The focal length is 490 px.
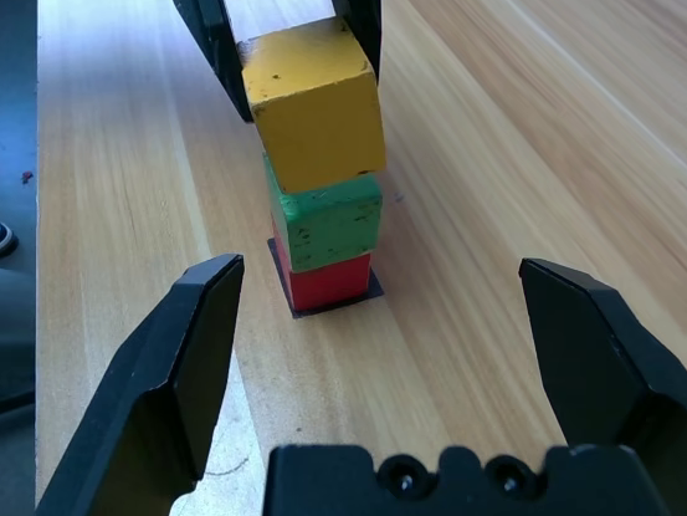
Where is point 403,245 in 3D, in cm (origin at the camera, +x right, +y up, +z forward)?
(3.4, 0.7, 27.9)

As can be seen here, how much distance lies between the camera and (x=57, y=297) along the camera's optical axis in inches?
9.96

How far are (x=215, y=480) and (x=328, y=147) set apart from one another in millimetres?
147

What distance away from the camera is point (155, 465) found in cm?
8.2

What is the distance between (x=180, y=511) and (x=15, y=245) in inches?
47.66

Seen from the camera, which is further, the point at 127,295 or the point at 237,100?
the point at 127,295

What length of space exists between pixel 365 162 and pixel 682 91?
33.0 centimetres

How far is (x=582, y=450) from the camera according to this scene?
6.3cm

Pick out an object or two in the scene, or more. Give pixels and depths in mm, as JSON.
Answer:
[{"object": "red block", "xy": [329, 282], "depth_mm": 239}, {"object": "yellow block", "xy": [313, 101], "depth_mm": 145}, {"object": "green block", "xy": [326, 221], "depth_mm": 197}]

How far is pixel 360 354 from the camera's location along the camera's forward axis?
0.790ft

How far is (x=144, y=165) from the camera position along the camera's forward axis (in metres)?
0.31

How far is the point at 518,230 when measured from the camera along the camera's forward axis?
28.6 centimetres

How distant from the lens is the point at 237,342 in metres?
0.24

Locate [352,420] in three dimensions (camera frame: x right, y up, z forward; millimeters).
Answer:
(4, -73, 223)

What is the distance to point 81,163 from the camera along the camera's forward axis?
1.011 feet

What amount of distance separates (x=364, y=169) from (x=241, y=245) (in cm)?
13.1

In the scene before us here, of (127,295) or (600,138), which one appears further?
(600,138)

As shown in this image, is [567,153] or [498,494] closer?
[498,494]
